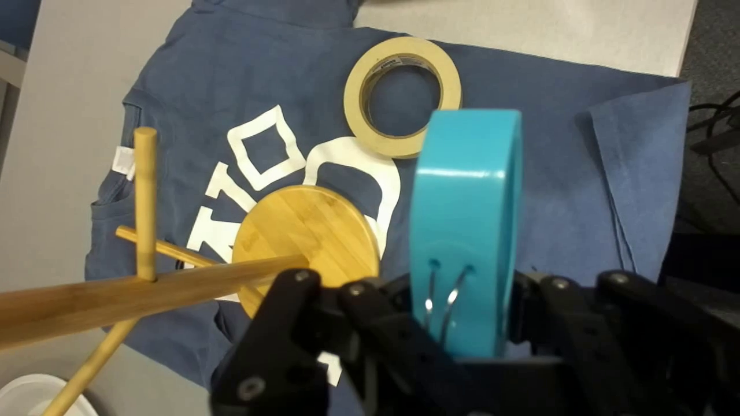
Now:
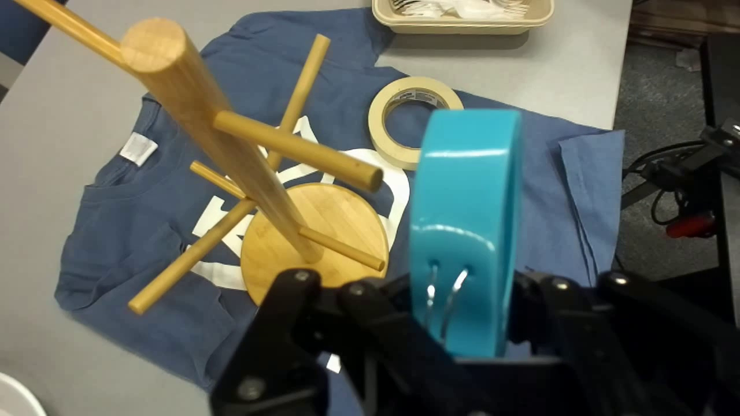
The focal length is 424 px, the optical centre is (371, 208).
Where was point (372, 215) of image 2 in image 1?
[358, 219]
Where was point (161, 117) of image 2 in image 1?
[143, 121]
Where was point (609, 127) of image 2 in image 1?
[674, 70]
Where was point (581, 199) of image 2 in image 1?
[619, 183]
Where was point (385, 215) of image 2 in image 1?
[373, 216]
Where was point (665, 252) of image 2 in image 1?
out of view
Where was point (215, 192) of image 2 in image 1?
[202, 202]
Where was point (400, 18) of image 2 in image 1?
out of view
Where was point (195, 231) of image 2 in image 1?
[189, 245]
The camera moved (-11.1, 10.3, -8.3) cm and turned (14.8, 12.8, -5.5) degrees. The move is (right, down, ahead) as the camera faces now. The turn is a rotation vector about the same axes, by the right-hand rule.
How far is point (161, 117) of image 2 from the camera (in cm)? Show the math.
Match in image 1: (143, 121)
Lens distortion: small
Without the rotation = (143, 121) rotated by (-14.8, -12.8, 5.5) degrees = (17, 198)
Shift in x = 17 - 161 = -144 px
Pixels from centre = 17 - 371 = -354 px
Depth = (focal length * move right - pixels from centre * move ahead) / shift = (424 * (-11.1) - (-354) * (-8.3)) / (-144) = (-4706.4 - 2938.2) / (-144) = -7644.6 / (-144) = 53.1 cm
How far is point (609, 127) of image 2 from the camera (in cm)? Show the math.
Match in image 1: (674, 70)
Lens distortion: small
Without the rotation = (674, 70) rotated by (-14.8, -12.8, 5.5) degrees = (546, 214)
Shift in y = 214 - 127 = 87 px
Pixels from centre = 214 - 208 = 6 px
Depth = (focal length * move down - pixels from centre * move ahead) / shift = (424 * 10.3 - 6 * (-8.3)) / 87 = (4367.2 - (-49.8)) / 87 = 4417 / 87 = 50.8 cm
